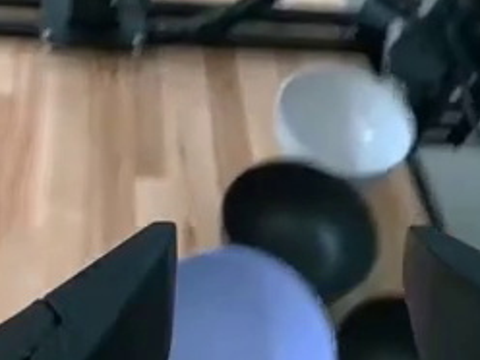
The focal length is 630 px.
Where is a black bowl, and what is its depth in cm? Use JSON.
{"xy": [299, 215], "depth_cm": 63.8}
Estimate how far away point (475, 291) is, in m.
0.079
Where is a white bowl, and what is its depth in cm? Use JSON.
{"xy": [345, 124], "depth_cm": 72.0}
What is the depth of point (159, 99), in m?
0.749
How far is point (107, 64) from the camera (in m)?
0.770
